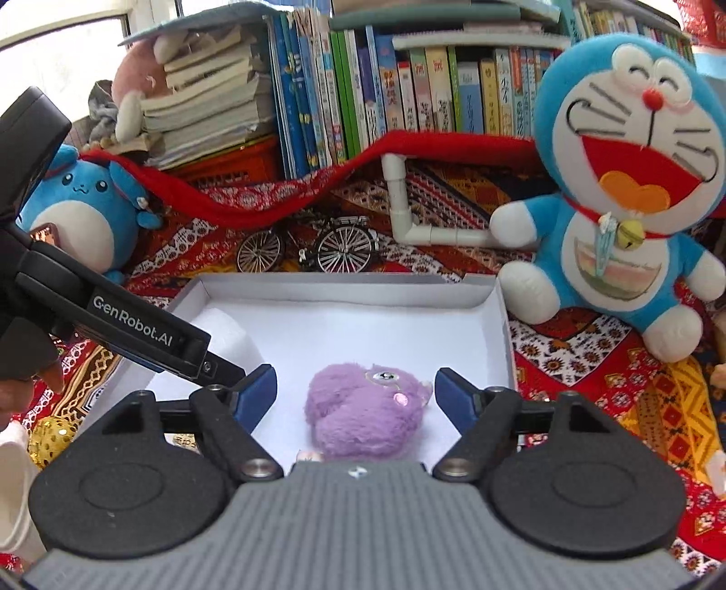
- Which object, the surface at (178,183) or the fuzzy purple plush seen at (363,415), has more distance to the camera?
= surface at (178,183)
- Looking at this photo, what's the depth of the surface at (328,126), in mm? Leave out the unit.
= 365
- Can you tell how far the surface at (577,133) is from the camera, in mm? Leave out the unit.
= 173
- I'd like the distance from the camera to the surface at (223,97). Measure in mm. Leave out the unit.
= 329
